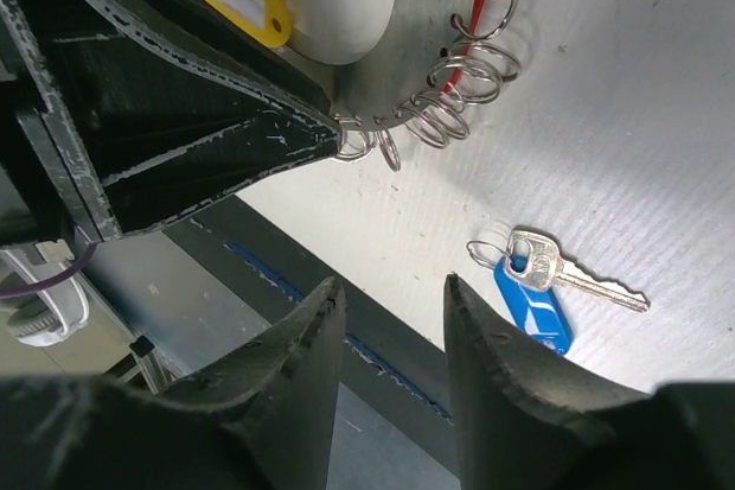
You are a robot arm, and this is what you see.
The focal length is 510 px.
[request] Which side of the blue-tagged key @ (535, 307) do I nudge, left or right, so it ends up farther from the middle of the image?
[reply] left
[request] If a curtain were drawn across the photo starting from the right edge, would the blue-tagged key @ (535, 307) be hidden before the centre is?
[reply] yes
